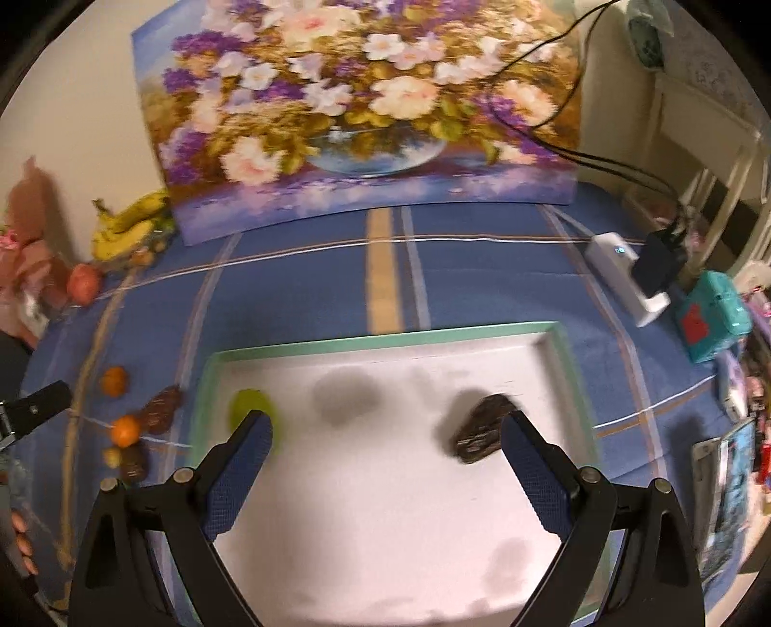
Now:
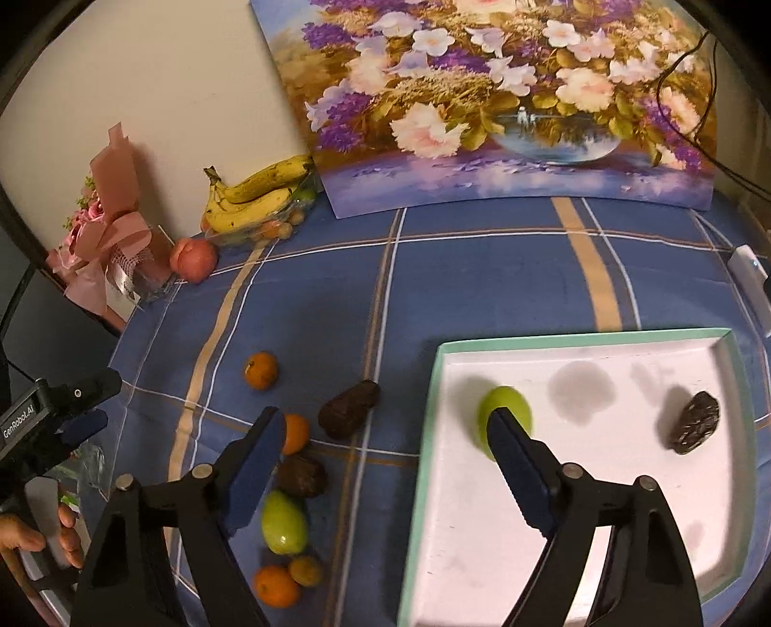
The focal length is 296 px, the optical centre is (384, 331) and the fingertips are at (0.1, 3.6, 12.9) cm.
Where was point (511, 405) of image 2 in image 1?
[264, 408]
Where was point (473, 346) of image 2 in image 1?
[241, 355]
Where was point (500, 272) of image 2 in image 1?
[293, 287]
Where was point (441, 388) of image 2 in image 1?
[213, 392]
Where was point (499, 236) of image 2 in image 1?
[301, 253]
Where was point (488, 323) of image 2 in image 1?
[273, 335]
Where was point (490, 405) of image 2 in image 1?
[245, 408]
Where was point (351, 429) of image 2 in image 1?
[162, 426]
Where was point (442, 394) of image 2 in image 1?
[218, 398]
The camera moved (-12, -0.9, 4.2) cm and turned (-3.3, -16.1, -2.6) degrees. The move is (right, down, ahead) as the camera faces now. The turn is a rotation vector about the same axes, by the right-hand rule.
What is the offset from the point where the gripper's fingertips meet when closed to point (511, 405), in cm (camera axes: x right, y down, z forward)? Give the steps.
Match in image 1: (264, 408)
Lens distortion: too large to triangulate
Depth ≈ 16.6 cm
Right of the camera ≈ 7.8 cm
Down from the camera ≈ 4.6 cm
From the fingertips = (right, down, depth) − fingertips = (7.8, 4.6, 16.6) − (0.1, 3.6, 12.9) = (7.7, 1.0, 3.7) cm
Between the fingers? no
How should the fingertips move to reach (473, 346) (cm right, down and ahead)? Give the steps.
Match in image 1: (241, 355)
Lens distortion: too large to triangulate
Depth ≈ 20.9 cm
Right of the camera ≈ 6.5 cm
Down from the camera ≈ 1.1 cm
From the fingertips = (right, down, depth) − fingertips = (6.5, 1.1, 20.9) − (0.1, 3.6, 12.9) = (6.4, -2.5, 8.0) cm
Between the fingers? no
